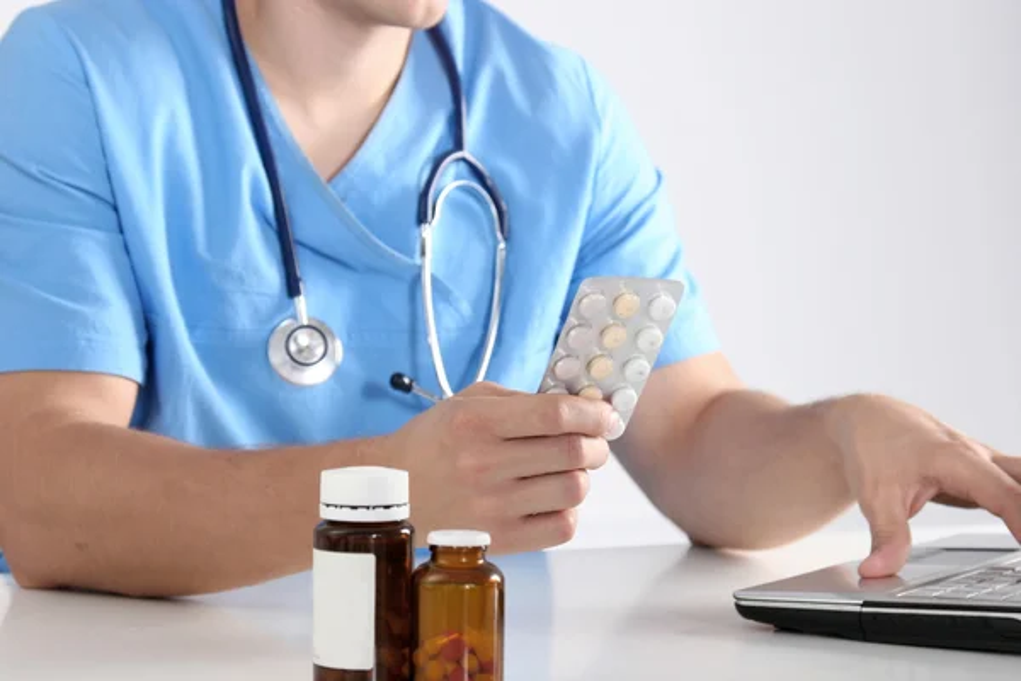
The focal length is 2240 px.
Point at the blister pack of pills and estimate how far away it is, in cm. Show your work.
Location: (613, 341)
Edges: (577, 394), (652, 280)
Apparent span = √((652 - 577)² + (394 - 280)²) = 136 px
Physical span ≈ 6.8 cm
Depth = focal length × physical span / apparent span = 2240 × 6.8 / 136 = 112.0 cm
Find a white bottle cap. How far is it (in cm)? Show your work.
Location: (365, 494)
Edges: (320, 494), (407, 494)
Apparent span = 407 - 320 = 87 px
Physical span ≈ 3.8 cm
Depth = focal length × physical span / apparent span = 2240 × 3.8 / 87 = 97.8 cm
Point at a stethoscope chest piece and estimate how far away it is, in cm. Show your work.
Location: (305, 351)
Edges: (269, 343), (341, 360)
Apparent span = √((341 - 269)² + (360 - 343)²) = 74 px
Physical span ≈ 4.9 cm
Depth = focal length × physical span / apparent span = 2240 × 4.9 / 74 = 148.3 cm
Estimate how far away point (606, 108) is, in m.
1.689
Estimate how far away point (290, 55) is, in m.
1.583
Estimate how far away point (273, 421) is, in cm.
151.7
